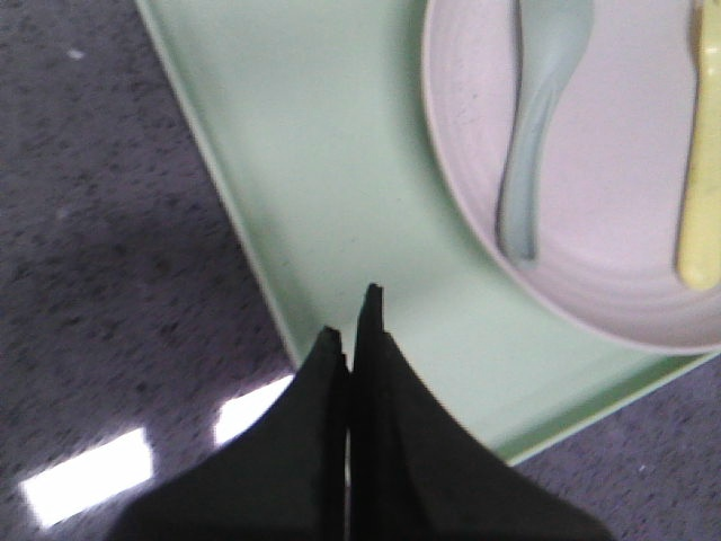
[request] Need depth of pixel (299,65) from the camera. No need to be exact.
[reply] That's 22 centimetres.
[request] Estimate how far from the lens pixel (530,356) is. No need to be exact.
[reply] It's roughly 24 centimetres from the lens.
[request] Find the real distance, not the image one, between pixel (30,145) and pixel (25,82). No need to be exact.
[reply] About 2 centimetres.
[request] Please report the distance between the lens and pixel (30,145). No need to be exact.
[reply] Somewhere near 20 centimetres.
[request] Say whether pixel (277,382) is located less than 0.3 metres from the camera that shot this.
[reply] yes
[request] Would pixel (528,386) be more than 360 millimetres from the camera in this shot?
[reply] no
